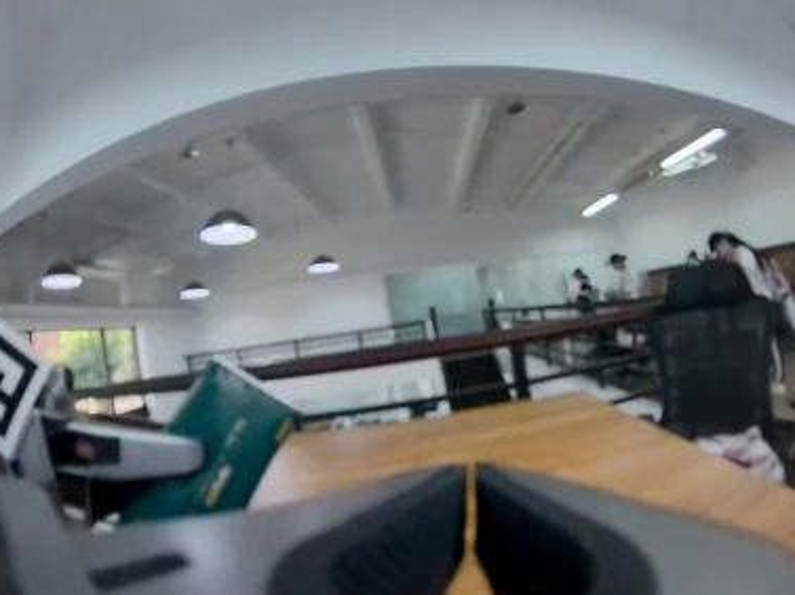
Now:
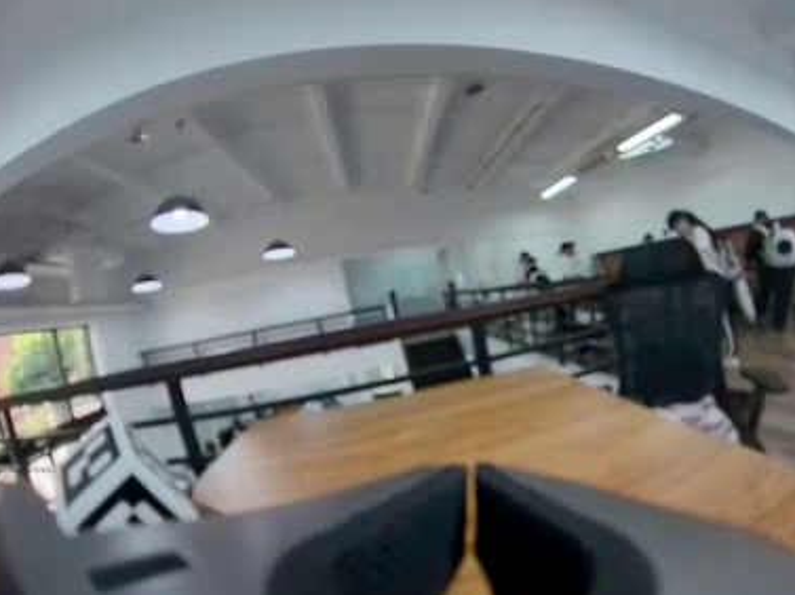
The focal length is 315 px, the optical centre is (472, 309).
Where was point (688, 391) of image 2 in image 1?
[733, 421]
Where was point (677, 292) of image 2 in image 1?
[724, 315]
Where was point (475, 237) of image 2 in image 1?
[516, 255]
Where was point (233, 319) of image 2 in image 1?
[276, 328]
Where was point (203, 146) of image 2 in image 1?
[253, 163]
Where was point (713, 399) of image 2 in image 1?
[759, 431]
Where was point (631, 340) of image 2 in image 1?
[675, 366]
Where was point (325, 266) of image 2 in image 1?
[368, 281]
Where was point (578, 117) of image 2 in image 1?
[620, 134]
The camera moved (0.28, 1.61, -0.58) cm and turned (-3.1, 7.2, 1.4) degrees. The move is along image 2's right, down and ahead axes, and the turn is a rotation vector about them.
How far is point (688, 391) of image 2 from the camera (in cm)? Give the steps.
Same point in image 1: (733, 421)
Lens distortion: too large to triangulate
Depth by eye ~ 111.3 cm
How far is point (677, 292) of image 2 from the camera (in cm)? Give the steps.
Same point in image 1: (724, 315)
Lens distortion: too large to triangulate
Depth by eye ~ 113.2 cm
